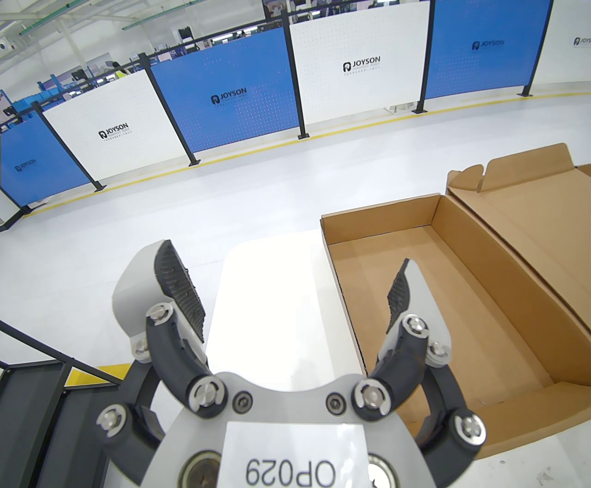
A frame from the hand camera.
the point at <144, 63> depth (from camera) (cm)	218
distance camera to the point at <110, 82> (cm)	220
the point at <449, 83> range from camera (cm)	232
